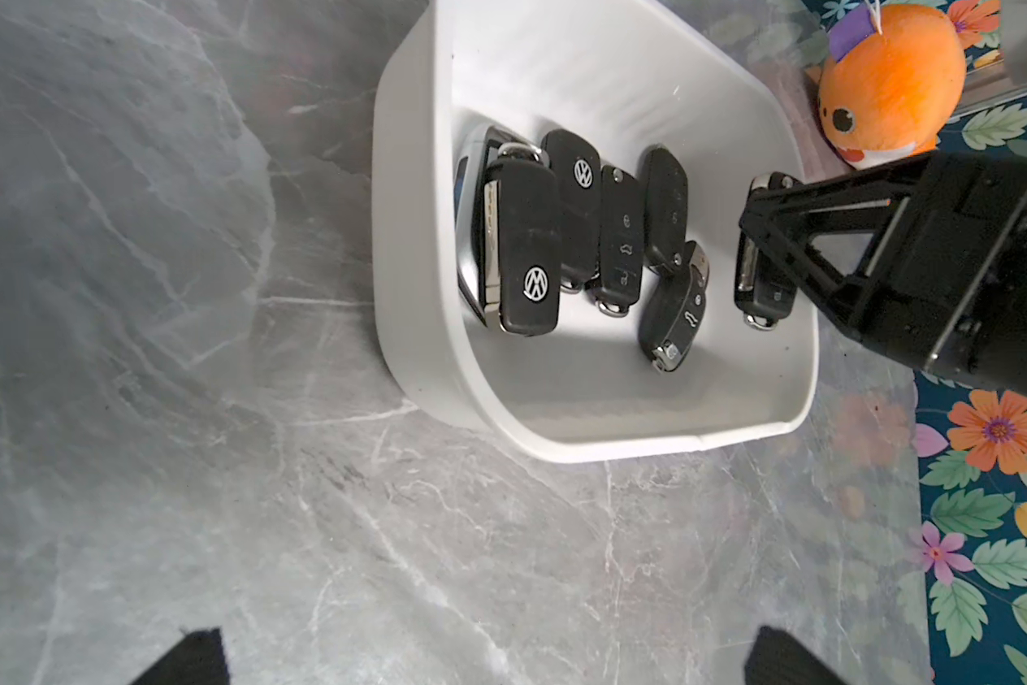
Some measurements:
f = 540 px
How wide is the black VW key at (520, 266), so I know how far to open the claw?
A: 3.1 centimeters
B: 1.8 centimeters
A

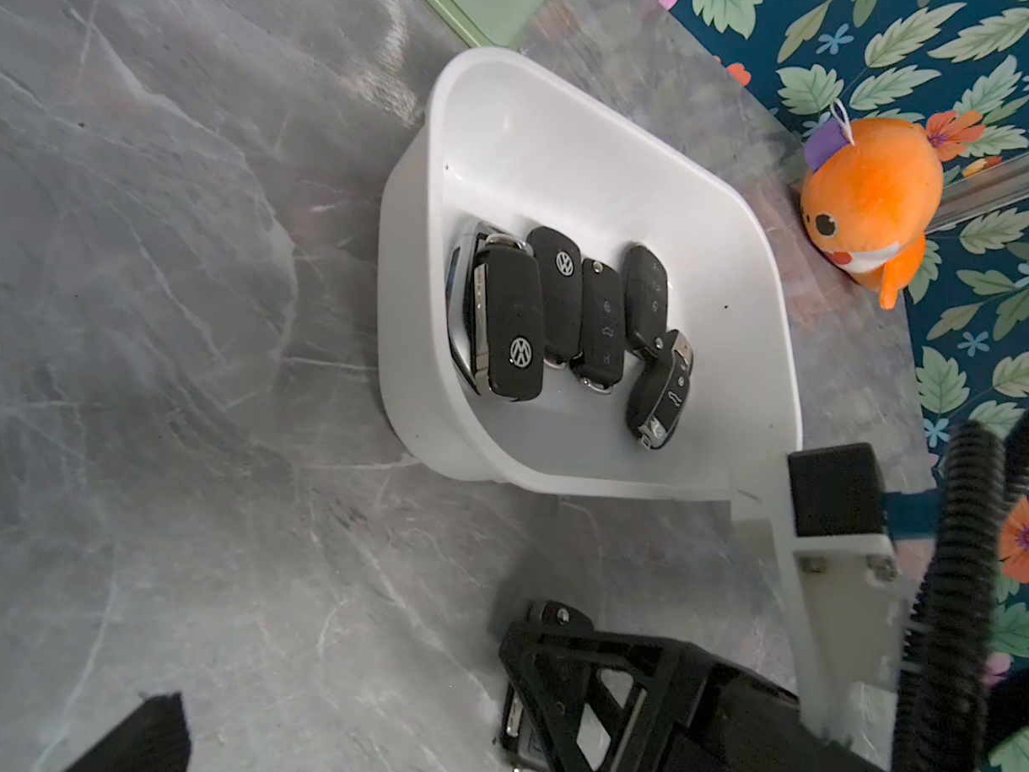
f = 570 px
How wide is the glossy fob at (504, 291), so I know how far to open the claw?
A: 3.4 centimeters
B: 1.8 centimeters
A

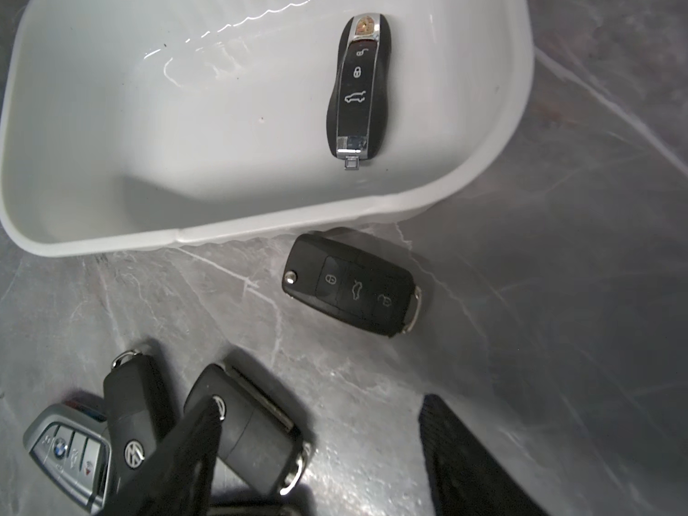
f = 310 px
How wide is the black car key at (340, 279), so I know how far to open the claw?
A: 1.9 centimeters
B: 1.0 centimeters
C: 3.3 centimeters
C

